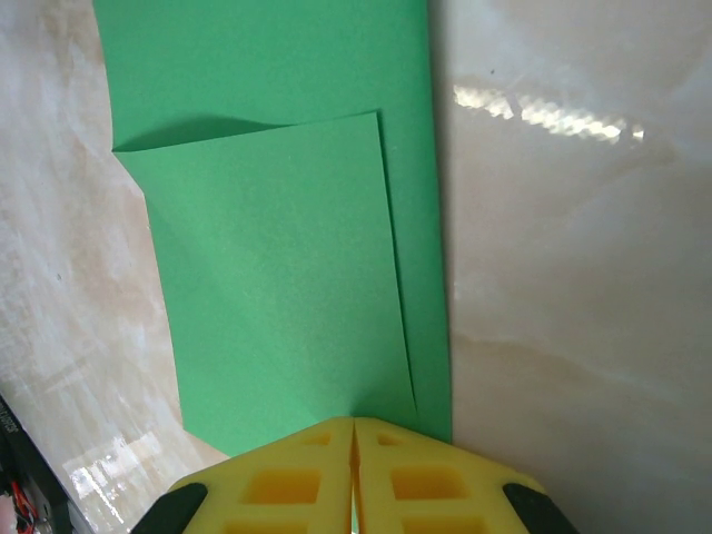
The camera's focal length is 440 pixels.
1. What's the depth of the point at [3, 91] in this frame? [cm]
17.4cm
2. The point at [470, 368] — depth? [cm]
7.1cm
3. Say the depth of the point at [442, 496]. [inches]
2.8in
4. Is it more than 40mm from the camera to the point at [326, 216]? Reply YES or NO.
YES
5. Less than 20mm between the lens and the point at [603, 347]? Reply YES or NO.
NO
